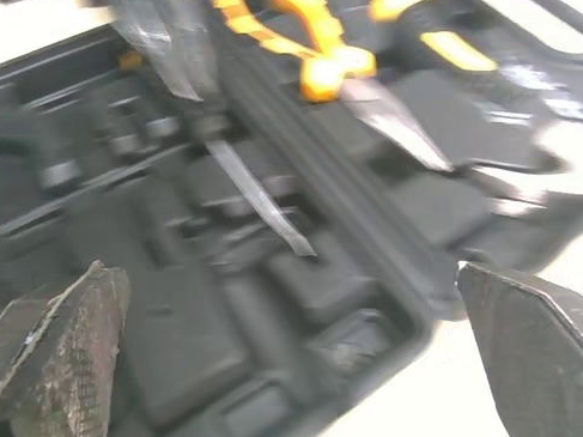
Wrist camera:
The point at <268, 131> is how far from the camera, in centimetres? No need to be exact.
approximately 22 centimetres
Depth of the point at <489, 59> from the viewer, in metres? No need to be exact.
approximately 0.26 metres
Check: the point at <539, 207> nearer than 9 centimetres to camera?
nope
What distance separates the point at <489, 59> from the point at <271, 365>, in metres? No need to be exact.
approximately 0.20 metres
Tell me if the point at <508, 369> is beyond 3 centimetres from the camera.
yep
